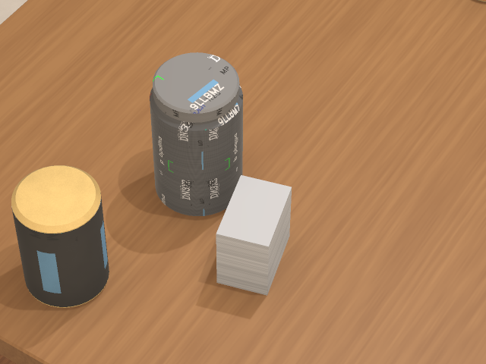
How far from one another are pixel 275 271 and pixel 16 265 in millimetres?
230

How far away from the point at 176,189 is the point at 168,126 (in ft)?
0.26

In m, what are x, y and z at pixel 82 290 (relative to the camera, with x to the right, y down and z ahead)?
(-0.137, 0.093, 1.208)

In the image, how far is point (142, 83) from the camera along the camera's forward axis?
1408 millimetres

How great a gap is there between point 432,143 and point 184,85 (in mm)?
278

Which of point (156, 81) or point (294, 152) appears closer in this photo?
point (156, 81)

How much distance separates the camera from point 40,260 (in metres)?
1.17

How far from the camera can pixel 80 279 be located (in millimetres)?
1196

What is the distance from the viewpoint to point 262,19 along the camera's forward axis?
1.47m

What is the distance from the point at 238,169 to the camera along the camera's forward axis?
127.2cm

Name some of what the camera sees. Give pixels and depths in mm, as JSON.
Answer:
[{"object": "jar", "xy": [197, 133], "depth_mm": 1203}]

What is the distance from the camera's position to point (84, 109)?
1.38 meters

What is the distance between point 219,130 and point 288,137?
164 millimetres

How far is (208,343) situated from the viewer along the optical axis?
1200 mm

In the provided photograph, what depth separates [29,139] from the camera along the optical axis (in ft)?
4.45

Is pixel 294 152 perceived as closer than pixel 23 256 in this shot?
No

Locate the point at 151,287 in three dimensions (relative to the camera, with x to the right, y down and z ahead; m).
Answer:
(-0.080, 0.092, 1.240)

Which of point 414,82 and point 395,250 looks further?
point 414,82
